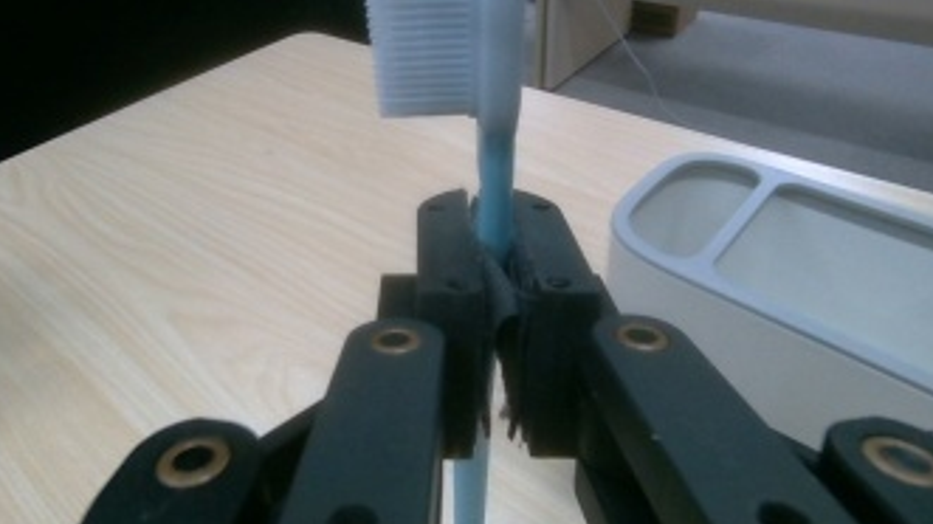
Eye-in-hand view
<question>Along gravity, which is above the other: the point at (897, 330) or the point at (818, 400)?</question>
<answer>the point at (818, 400)</answer>
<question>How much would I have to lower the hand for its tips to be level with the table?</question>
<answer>17.8 centimetres</answer>
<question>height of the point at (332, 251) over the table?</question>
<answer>0.0 centimetres</answer>
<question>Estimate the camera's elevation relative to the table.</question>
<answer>25.0 centimetres</answer>
